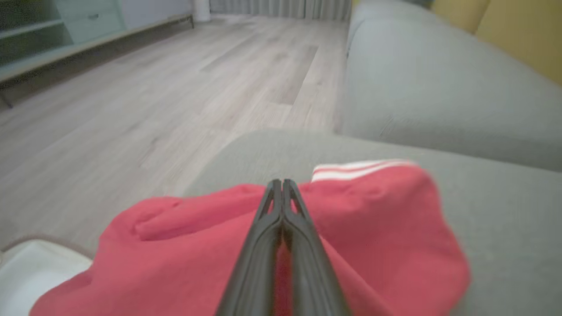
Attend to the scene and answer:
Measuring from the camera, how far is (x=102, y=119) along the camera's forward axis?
1.011 metres

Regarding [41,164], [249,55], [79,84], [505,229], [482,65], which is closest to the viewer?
[505,229]

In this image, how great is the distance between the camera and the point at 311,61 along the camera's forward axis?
1645 mm

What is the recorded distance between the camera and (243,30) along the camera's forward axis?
7.984 feet

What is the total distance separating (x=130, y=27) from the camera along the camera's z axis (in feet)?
5.573

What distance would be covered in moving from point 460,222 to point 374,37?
0.886 meters

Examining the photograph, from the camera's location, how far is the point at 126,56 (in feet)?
5.547

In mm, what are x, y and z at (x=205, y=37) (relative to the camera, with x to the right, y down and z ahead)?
(-763, -1309, 2137)

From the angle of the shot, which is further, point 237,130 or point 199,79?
point 199,79

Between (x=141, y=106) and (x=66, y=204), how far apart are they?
625 millimetres

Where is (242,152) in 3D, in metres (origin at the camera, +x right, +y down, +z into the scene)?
(-0.049, -0.019, 0.273)

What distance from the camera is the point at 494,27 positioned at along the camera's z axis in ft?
3.075

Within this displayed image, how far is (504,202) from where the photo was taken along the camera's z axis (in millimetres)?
202

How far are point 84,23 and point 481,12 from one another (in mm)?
2403

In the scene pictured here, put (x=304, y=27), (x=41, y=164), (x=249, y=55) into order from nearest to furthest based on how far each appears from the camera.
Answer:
1. (x=41, y=164)
2. (x=249, y=55)
3. (x=304, y=27)

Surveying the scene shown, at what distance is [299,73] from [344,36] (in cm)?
124.9

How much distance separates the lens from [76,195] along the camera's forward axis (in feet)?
2.246

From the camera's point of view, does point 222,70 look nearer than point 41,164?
No

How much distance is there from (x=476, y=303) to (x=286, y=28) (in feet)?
9.775

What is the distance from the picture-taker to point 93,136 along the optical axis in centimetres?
91.8

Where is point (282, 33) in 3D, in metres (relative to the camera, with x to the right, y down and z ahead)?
(0.018, -1.477, 2.336)

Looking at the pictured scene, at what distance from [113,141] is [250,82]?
80.5 centimetres

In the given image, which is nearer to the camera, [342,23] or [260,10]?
[342,23]
